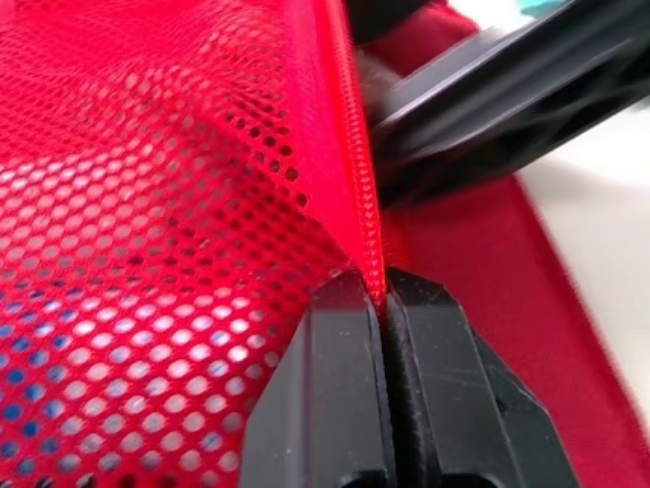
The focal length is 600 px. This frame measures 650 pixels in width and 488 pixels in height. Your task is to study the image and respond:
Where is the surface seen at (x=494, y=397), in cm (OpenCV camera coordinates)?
(1.8, 1.6, 6.4)

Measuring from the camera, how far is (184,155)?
0.13 m

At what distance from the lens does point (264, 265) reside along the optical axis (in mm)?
108

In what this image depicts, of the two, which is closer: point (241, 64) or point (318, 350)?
point (318, 350)

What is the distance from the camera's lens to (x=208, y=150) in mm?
125

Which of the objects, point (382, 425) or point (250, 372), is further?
point (250, 372)

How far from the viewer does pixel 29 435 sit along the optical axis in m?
0.09

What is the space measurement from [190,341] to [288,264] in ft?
0.07

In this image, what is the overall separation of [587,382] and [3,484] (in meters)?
0.10

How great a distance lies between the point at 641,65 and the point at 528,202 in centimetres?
4.8

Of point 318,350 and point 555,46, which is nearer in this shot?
point 318,350

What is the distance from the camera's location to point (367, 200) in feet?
0.32

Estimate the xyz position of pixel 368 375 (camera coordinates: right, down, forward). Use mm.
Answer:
(5, 14, 65)

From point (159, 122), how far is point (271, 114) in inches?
1.07

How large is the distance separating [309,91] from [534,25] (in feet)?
0.14

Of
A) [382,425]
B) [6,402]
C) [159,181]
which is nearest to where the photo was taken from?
[382,425]

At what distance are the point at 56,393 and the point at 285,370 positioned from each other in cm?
4.4

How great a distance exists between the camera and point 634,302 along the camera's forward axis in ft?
0.41

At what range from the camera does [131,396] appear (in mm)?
91

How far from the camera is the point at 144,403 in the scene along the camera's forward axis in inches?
3.56

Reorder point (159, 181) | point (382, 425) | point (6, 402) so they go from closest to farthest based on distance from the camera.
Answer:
point (382, 425)
point (6, 402)
point (159, 181)

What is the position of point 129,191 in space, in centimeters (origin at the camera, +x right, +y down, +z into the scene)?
(-3.9, -1.1, 11.9)

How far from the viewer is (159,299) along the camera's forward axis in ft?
0.34
